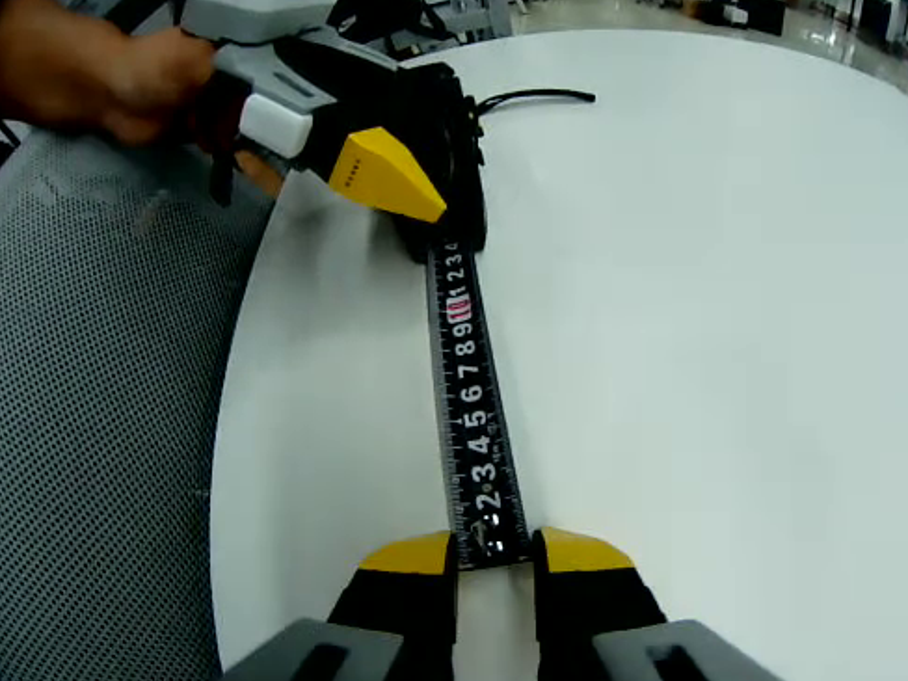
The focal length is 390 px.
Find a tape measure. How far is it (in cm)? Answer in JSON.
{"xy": [490, 529], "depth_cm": 11.6}
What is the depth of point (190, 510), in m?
0.151
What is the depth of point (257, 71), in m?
0.115
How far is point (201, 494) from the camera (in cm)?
16.2
